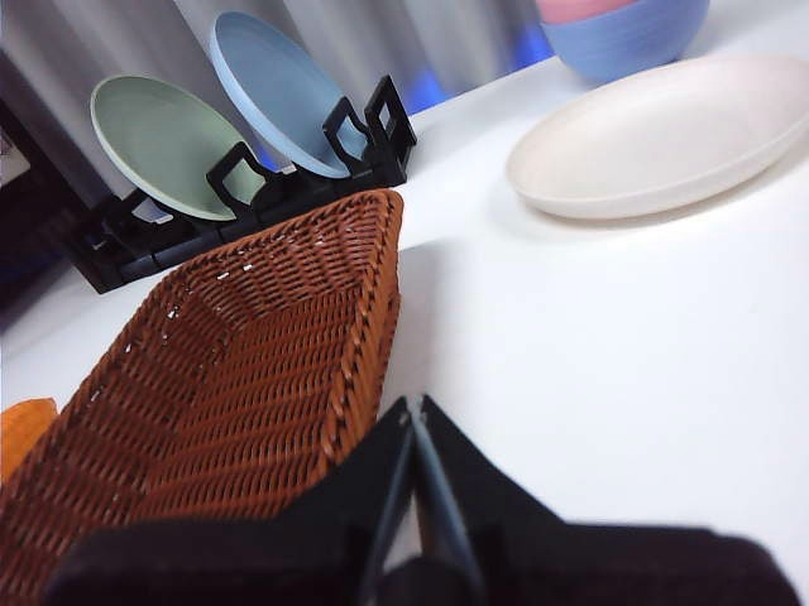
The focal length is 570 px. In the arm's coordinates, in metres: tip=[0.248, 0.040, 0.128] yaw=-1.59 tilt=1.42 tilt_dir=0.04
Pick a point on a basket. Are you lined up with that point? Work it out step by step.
Basket: pixel (237, 388)
Where the gripper would land if it went straight down: below the image
Offset right in the image ≈ -0.159 m
Offset up in the image ≈ 0.187 m
Image right, in the arm's axes = (cos(yaw), sin(yaw)) = (cos(-1.59), sin(-1.59)) = (-0.019, -1.000)
Image up, in the arm's axes = (-sin(yaw), cos(yaw)) = (1.000, -0.019)
Move = offset right × image right + offset up × image up = -0.159 × (-0.019, -1.000) + 0.187 × (1.000, -0.019) = (0.190, 0.155) m
New position = tip + move = (0.248, 0.040) + (0.190, 0.155) = (0.438, 0.195) m
Length of the move = √(0.190² + 0.155²) = 0.245 m
Lined up (within 0.02 m)? 0.245 ≥ 0.02, so no
